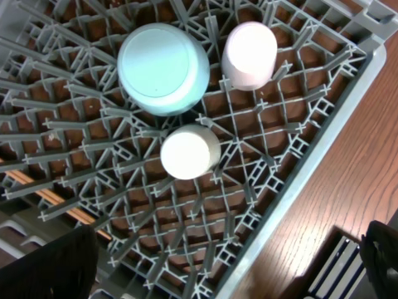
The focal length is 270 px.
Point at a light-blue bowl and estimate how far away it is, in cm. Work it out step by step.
Location: (163, 68)
Edge pixels: (129, 35), (196, 102)
Apparent span = √((196 - 129)² + (102 - 35)²) = 95 px
Actual span ≈ 11.3 cm
Depth = focal length · actual span / apparent span = 270 · 11.3 / 95 = 32.1 cm
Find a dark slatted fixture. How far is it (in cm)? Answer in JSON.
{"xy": [352, 265], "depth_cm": 41.4}
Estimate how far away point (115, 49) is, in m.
0.40
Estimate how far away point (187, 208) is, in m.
0.42
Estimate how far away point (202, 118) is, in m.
0.38
